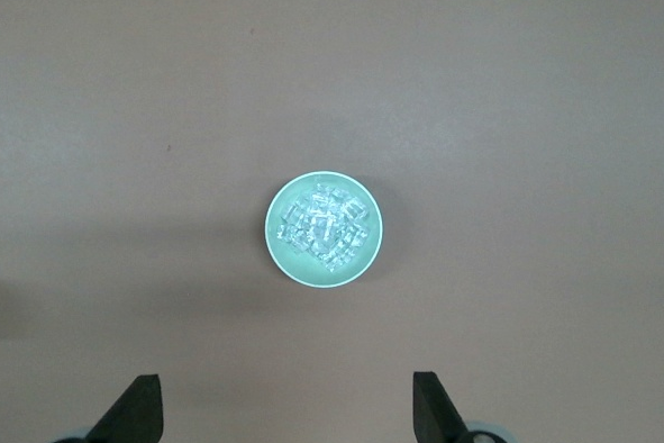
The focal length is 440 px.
In this image, is the pale green bowl at x=302, y=267 less than 200 mm from the tips of the fingers? (yes/no)
Answer:
no
